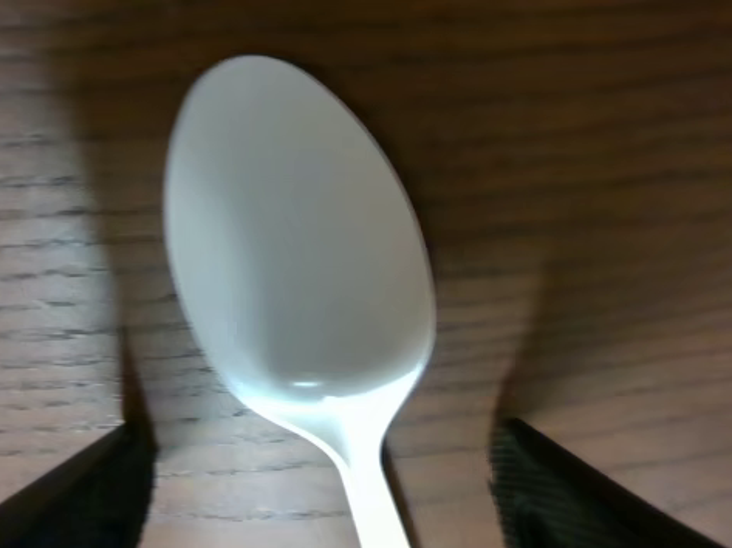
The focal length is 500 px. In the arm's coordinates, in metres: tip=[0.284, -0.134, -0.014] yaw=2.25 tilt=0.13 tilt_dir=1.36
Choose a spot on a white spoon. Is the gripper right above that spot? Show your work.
White spoon: at (294, 242)
Where the gripper would land: (310, 445)
Offset right in the picture ≈ -0.002 m
Offset up in the picture ≈ 0.047 m
Picture right, in the arm's axes = (cos(yaw), sin(yaw)) = (cos(2.25), sin(2.25)) = (-0.628, 0.778)
Picture up, in the arm's axes = (-sin(yaw), cos(yaw)) = (-0.778, -0.628)
Move = offset right × picture right + offset up × picture up = -0.002 × (-0.628, 0.778) + 0.047 × (-0.778, -0.628) = (-0.035, -0.031) m
Goal = tip + move = (0.284, -0.134) + (-0.035, -0.031) = (0.249, -0.165) m
Length of the move = √((-0.035)² + (-0.031)²) = 0.047 m
Lined up (within 0.02 m)? 0.047 ≥ 0.02, so no
